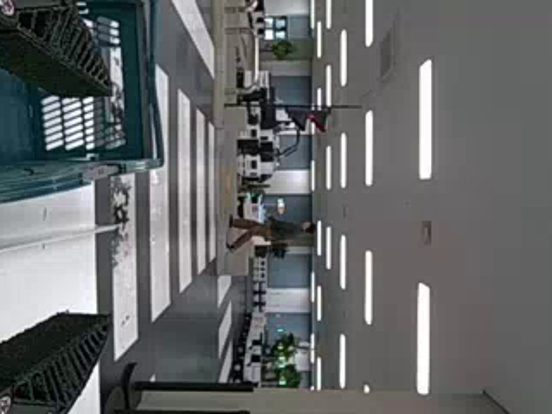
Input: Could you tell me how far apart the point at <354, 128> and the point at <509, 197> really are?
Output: Roughly 16.7 ft.
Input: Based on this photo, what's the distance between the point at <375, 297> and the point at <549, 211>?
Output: Best guess: 13.5 ft.
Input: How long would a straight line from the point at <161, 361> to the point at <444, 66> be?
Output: Straight line: 12.8 ft.
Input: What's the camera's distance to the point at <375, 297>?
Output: 20.3 ft from the camera.
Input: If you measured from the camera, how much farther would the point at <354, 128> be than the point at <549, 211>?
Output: I'd say 17.2 ft.
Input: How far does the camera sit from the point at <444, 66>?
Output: 12.3 ft from the camera.
